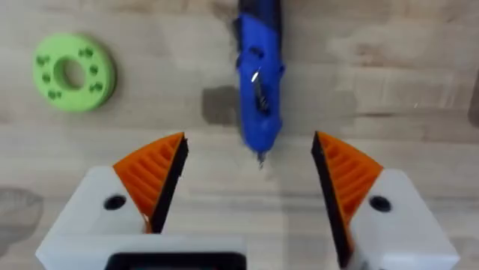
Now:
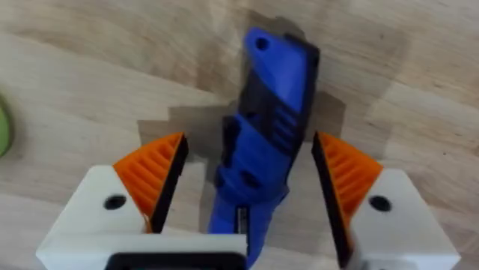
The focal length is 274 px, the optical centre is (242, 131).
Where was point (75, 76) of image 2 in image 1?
[157, 19]
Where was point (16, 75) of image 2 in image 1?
[125, 27]
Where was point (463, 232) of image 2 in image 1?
[442, 76]
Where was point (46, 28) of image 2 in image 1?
out of view
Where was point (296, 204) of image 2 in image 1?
[308, 79]
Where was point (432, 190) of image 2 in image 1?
[402, 45]
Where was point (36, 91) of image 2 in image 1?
[136, 34]
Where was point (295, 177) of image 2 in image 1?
[301, 57]
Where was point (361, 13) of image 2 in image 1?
out of view
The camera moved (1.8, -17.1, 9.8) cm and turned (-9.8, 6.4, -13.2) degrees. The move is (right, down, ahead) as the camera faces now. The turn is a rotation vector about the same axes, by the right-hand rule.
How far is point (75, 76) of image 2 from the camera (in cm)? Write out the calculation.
Same point in image 1: (157, 19)
Lens distortion: small
With the camera's turn undone = (157, 19) rotated by (9.8, -6.4, 13.2) degrees = (150, -69)
Shift in y = -69 - 76 = -145 px
Pixels from centre = -69 - 131 = -200 px
Depth = (focal length * move down - pixels from centre * move ahead) / shift = (274 * (-17.1) - (-200) * 9.8) / (-145) = (-4685.4 - (-1960)) / (-145) = -2725.4 / (-145) = 18.8 cm
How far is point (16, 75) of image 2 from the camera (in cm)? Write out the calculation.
Same point in image 1: (125, 27)
Lens distortion: small
With the camera's turn undone = (125, 27) rotated by (9.8, -6.4, 13.2) degrees = (111, -71)
Shift in y = -71 - 75 = -146 px
Pixels from centre = -71 - 131 = -202 px
Depth = (focal length * move down - pixels from centre * move ahead) / shift = (274 * (-17.1) - (-202) * 9.8) / (-146) = (-4685.4 - (-1979.6)) / (-146) = -2705.8 / (-146) = 18.5 cm
